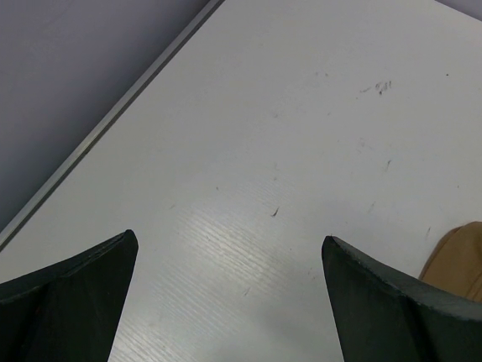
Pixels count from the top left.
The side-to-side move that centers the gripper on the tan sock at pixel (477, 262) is 0.246 m right.
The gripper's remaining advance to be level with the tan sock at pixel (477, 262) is 0.087 m.
